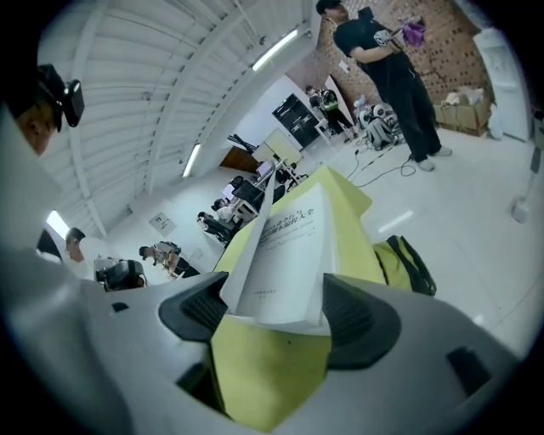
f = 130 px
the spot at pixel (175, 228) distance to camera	9.7 ft.
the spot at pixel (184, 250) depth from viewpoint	9.5 ft.
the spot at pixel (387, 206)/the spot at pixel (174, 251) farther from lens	The spot at pixel (174, 251).
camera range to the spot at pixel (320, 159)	10.6 ft.
